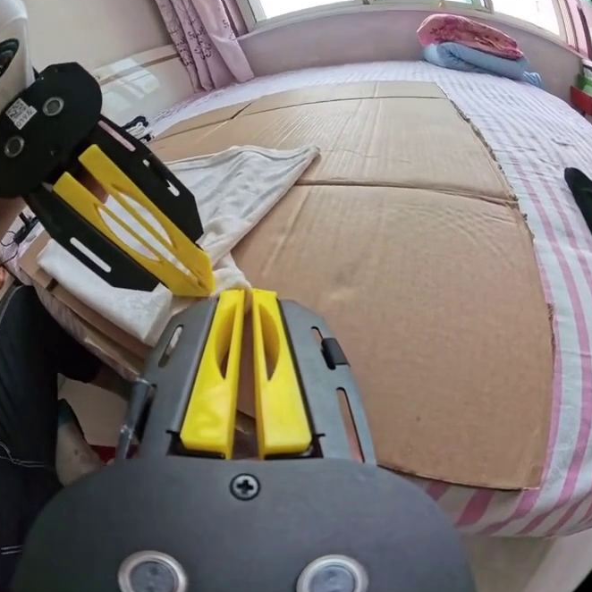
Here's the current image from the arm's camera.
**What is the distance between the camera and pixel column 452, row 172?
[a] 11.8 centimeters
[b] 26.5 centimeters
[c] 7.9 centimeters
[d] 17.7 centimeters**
b

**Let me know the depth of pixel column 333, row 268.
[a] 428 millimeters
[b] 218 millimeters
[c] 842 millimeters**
b

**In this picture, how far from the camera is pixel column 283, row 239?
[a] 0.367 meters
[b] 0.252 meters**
b

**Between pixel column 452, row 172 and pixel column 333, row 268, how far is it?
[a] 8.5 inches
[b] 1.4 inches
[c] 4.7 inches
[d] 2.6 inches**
a

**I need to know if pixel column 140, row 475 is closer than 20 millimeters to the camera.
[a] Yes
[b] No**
b

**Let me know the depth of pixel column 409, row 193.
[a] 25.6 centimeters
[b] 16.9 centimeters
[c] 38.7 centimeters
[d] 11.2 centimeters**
a

